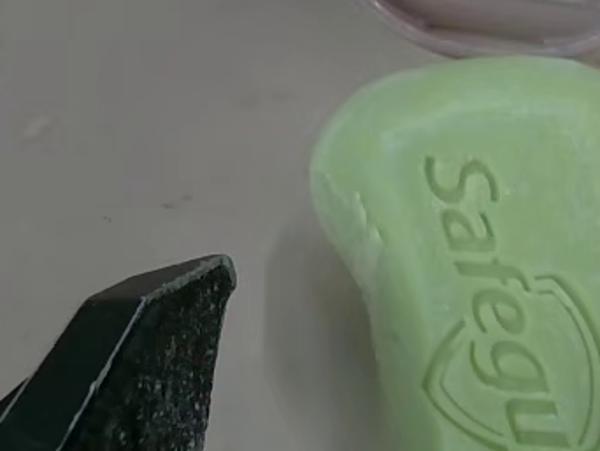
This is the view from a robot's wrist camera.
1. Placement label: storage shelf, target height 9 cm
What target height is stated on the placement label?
9 cm
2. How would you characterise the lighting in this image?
Rather dim and soft
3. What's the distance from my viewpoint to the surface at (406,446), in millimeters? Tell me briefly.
About 83 millimeters.
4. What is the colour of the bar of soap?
Light green
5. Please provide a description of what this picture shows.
A bar of soap with an embossed name and shield outline lies on a plain, pale surface, with a dark gripper finger at the lower left and part of a translucent, rounded object at the upper right.
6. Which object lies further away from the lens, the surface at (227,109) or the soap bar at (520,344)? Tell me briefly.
The more distant is the surface at (227,109).
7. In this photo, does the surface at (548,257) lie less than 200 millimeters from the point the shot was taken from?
Yes
